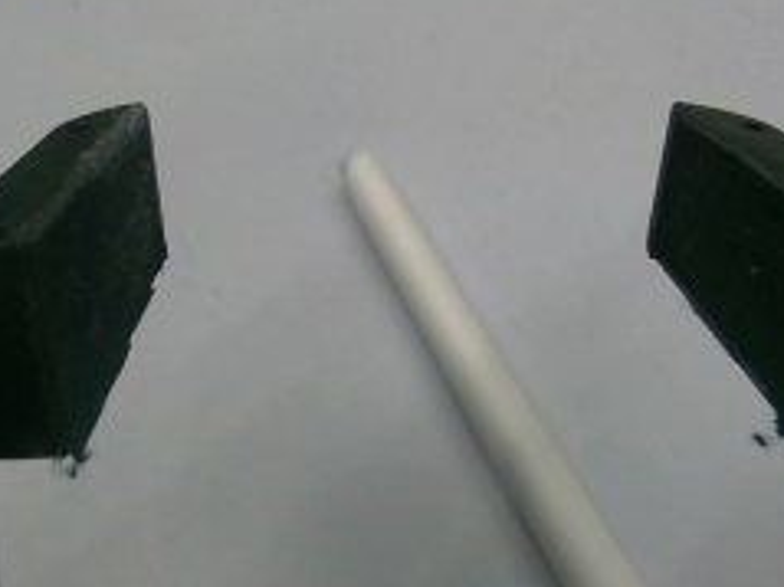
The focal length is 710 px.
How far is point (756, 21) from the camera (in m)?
0.22
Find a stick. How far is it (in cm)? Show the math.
Position in the image: (480, 378)
Endpoints: (454, 398), (504, 367)
Span in the image = sqrt((504 - 454)**2 + (398 - 367)**2) = 59 px
Actual span ~ 1.3 cm
Depth = focal length * actual span / span in the image = 710 * 1.3 / 59 = 15.6 cm
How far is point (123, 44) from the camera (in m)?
0.28
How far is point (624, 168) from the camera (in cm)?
19.0
